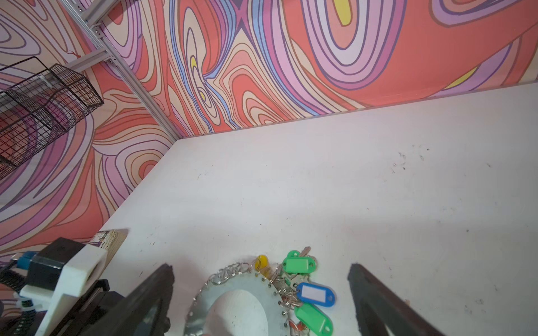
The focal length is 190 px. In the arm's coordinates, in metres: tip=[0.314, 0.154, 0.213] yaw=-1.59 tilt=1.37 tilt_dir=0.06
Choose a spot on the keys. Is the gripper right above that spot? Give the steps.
Keys: at (300, 265)
Spot straight below the gripper: below the picture
Offset right in the picture ≈ -0.015 m
Offset up in the picture ≈ 0.095 m
Picture right, in the arm's axes = (cos(yaw), sin(yaw)) = (cos(-1.59), sin(-1.59)) = (-0.019, -1.000)
Picture up, in the arm's axes = (-sin(yaw), cos(yaw)) = (1.000, -0.019)
Move = offset right × picture right + offset up × picture up = -0.015 × (-0.019, -1.000) + 0.095 × (1.000, -0.019) = (0.095, 0.013) m
New position = tip + move = (0.314, 0.154) + (0.095, 0.013) = (0.409, 0.167) m
Distance to move = √(0.095² + 0.013²) = 0.096 m
Lined up (within 0.02 m)? 0.096 ≥ 0.02, so no
